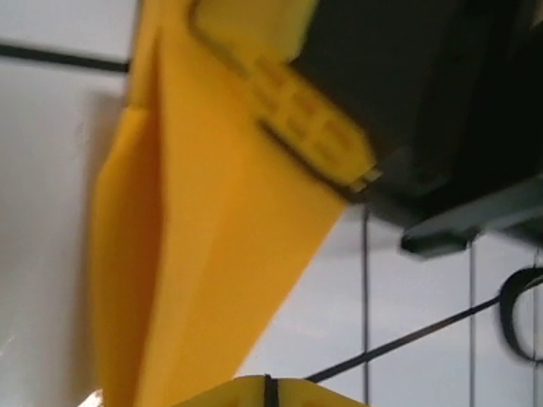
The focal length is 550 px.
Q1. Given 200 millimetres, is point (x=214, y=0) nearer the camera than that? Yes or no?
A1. Yes

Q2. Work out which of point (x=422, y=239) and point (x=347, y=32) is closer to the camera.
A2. Between point (x=422, y=239) and point (x=347, y=32), the one that comes first in depth is point (x=347, y=32).

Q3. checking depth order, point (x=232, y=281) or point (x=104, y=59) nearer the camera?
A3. From the camera's viewpoint, the closer of point (x=232, y=281) and point (x=104, y=59) is point (x=104, y=59).

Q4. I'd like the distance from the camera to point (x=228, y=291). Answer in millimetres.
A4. From the lens, point (x=228, y=291) is about 164 millimetres away.

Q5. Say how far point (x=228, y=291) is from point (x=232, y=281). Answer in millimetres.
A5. The distance separating point (x=228, y=291) and point (x=232, y=281) is roughly 3 millimetres.

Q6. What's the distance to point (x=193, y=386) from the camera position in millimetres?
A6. Looking through the camera, point (x=193, y=386) is about 156 millimetres away.

